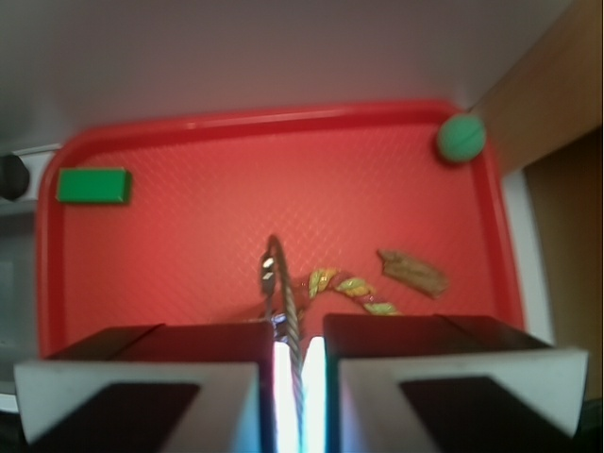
What's the distance from my viewpoint to point (492,181)?
Answer:
272 mm
depth from camera for point (178,223)
Answer:
275 mm
Guess how far point (65,290) is from the lens.
Answer:
265 mm
Report the depth value at point (501,301).
Answer:
264 mm
Are the camera and point (312,229) separated by more than 500 mm? (yes/no)
Answer:
no
What is the distance between point (337,168) and point (312,229), measured point to point?
Answer:
62 mm
